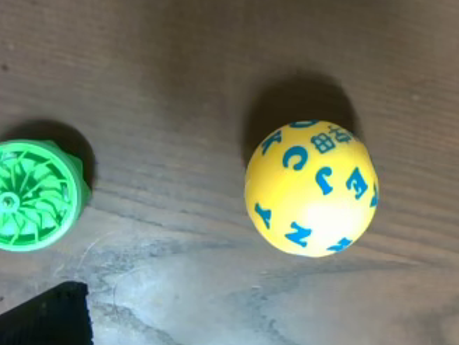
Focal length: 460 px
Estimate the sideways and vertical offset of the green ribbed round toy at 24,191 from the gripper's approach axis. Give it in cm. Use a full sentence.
The sideways and vertical offset from the gripper's axis to the green ribbed round toy at 24,191 is 12.4 cm to the left and 3.5 cm down.
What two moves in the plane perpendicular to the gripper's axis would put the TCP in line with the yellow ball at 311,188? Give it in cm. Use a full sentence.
In the gripper frame, pointing the fingers straight at the yellow ball at 311,188 calls for a shift of 0.6 cm to the right and 2.9 cm down.
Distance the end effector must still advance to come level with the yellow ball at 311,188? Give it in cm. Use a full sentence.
Moving straight along its axis, the tool tip reaches the level of the yellow ball at 311,188 after 9.7 cm.
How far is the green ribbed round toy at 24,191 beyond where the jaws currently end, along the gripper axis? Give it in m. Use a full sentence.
The approach-axis offset between the TCP and the green ribbed round toy at 24,191 is 0.104 m.
